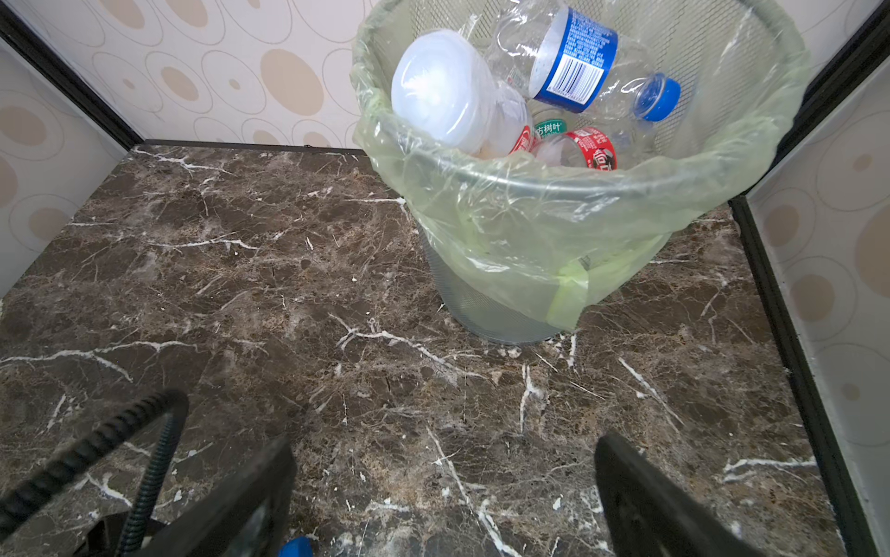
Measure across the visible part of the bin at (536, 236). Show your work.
True size ≈ 18.6 cm
Opposite edges: (378, 171), (764, 171)
Apparent size = 764 - 378 = 386 px
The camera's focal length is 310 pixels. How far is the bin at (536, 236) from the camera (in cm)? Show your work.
Depth = focal length · true size / apparent size = 310 · 18.6 / 386 = 14.9 cm
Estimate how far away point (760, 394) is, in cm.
34.3
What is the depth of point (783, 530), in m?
0.29
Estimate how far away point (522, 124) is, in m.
0.23
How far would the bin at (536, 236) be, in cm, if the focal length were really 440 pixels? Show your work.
Depth = focal length · true size / apparent size = 440 · 18.6 / 386 = 21.2 cm
